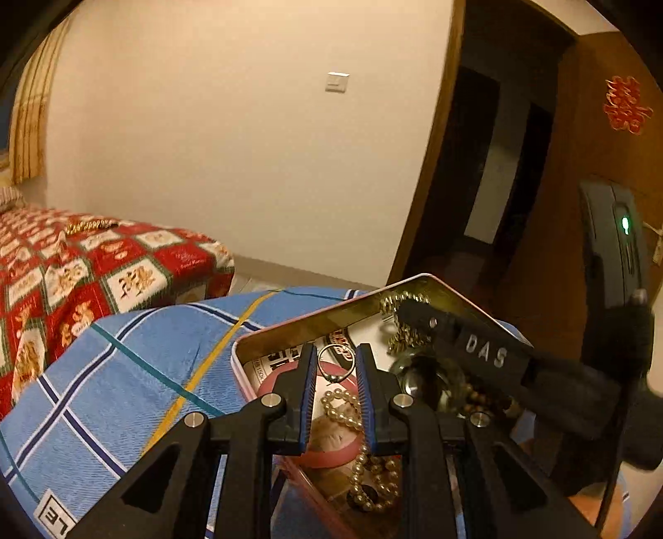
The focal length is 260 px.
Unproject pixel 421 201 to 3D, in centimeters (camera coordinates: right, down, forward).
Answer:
(39.4, -38.3, 105.9)

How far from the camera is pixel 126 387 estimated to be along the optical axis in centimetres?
11.9

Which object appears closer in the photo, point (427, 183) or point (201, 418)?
point (201, 418)

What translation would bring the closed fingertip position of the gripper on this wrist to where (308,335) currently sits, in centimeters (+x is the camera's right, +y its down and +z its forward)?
(-1.8, 0.1, 4.9)

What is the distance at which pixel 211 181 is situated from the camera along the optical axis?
1093mm

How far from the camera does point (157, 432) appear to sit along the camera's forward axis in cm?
10.7

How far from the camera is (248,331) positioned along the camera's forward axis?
0.191m

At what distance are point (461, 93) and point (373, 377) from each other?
2923mm

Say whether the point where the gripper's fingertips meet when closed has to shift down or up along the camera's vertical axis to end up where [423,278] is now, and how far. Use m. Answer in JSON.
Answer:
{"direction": "up", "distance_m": 0.042}

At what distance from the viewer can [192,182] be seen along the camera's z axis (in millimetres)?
1099

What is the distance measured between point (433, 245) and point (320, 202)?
1.725 meters

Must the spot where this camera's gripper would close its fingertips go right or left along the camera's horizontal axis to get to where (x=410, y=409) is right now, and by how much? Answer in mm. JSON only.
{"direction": "right", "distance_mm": 23}

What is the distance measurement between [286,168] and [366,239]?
500 millimetres

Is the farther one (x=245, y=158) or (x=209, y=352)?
(x=245, y=158)

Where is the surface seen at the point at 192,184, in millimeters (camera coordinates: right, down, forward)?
(-734, -527, 1104)

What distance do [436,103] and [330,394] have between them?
115.7 centimetres

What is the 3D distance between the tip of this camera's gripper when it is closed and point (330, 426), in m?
0.055

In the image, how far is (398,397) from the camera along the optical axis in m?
0.073

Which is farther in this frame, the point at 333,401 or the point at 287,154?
the point at 287,154

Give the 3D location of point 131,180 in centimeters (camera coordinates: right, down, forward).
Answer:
(-124.0, -64.9, 109.0)

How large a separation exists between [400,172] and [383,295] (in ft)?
3.191

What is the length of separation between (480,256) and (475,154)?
1173mm

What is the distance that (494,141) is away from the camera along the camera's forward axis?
2011 mm

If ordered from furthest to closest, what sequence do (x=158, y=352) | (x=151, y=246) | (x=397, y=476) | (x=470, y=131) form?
(x=470, y=131) > (x=151, y=246) > (x=158, y=352) > (x=397, y=476)

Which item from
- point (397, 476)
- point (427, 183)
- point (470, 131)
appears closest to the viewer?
point (397, 476)

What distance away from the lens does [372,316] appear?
220 mm

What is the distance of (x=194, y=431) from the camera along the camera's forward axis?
59 millimetres
